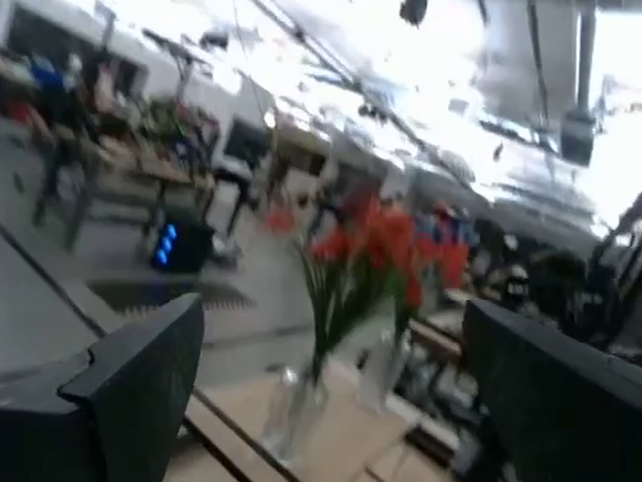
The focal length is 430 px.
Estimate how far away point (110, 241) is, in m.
3.724
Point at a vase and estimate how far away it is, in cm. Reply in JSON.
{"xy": [300, 395], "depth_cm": 47.7}
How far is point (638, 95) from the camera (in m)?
3.438
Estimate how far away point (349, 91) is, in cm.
419.5
